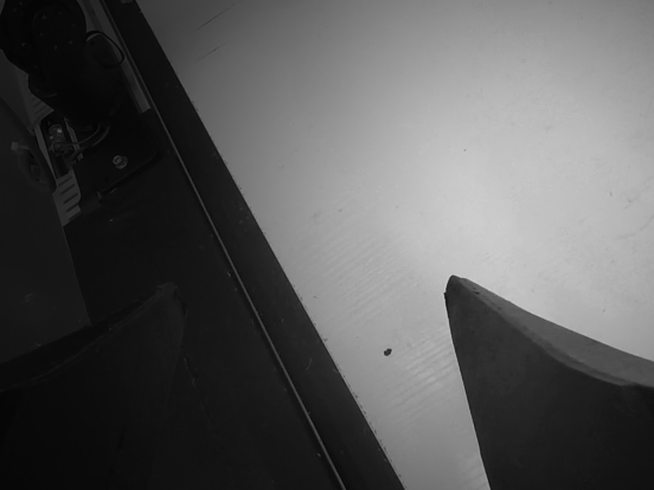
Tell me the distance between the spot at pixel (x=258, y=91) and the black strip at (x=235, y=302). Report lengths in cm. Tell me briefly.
Best guess: 20.2cm.
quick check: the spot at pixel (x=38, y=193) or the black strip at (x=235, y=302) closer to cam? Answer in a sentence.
The black strip at (x=235, y=302) is closer to the camera.
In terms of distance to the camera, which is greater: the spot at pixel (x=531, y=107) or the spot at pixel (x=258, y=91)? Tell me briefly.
the spot at pixel (x=258, y=91)
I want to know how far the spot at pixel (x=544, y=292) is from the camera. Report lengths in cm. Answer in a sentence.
The camera is 30.8cm from the spot at pixel (x=544, y=292).
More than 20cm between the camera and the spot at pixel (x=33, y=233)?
Yes.
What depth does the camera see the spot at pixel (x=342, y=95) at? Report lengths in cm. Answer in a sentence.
The spot at pixel (x=342, y=95) sits about 40.4cm away.
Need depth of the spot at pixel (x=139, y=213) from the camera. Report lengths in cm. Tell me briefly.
Depth: 41.3cm.
